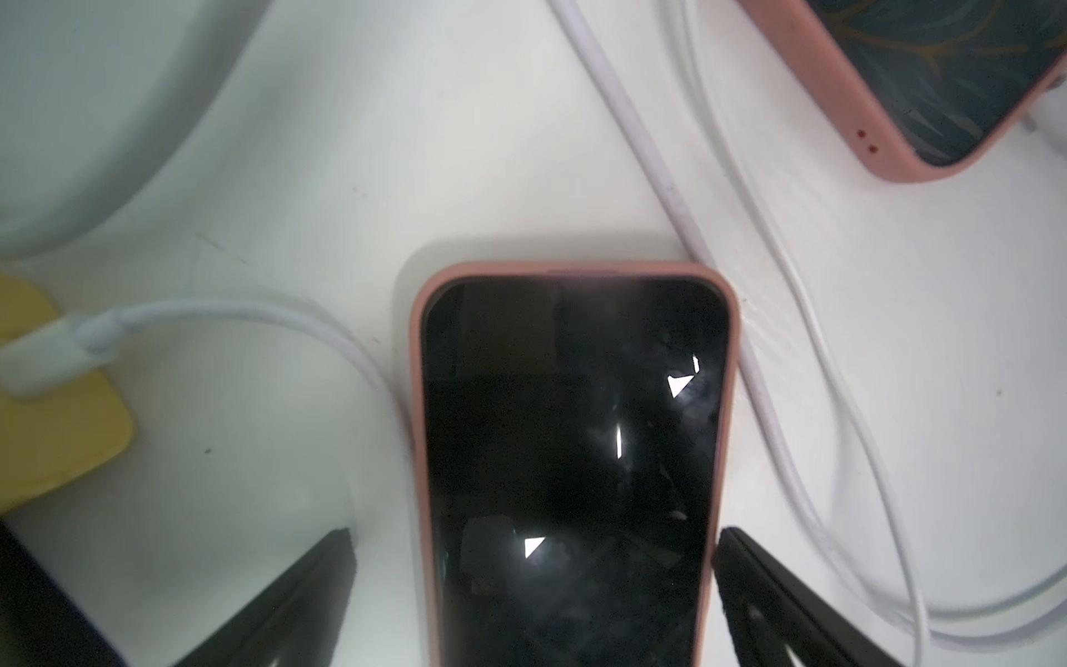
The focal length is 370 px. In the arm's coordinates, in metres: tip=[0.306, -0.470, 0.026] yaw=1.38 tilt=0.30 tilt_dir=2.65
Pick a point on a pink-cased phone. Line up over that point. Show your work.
Pink-cased phone: at (571, 463)
Going straight down, the gripper lands at: (532, 541)
Offset right in the image ~ 0.009 m
Offset up in the image ~ 0.022 m
Image right, in the arm's axes = (cos(yaw), sin(yaw)) = (cos(1.38), sin(1.38)) = (0.190, 0.982)
Image up, in the arm's axes = (-sin(yaw), cos(yaw)) = (-0.982, 0.190)
Move = offset right * image right + offset up * image up = 0.009 * (0.190, 0.982) + 0.022 * (-0.982, 0.190) = (-0.020, 0.013) m
Goal = tip + move = (0.306, -0.470) + (-0.020, 0.013) = (0.286, -0.457) m
Distance to move = sqrt((-0.020)**2 + 0.013**2) = 0.024 m
Already lined up (within 0.02 m)? 0.024 >= 0.02, so no
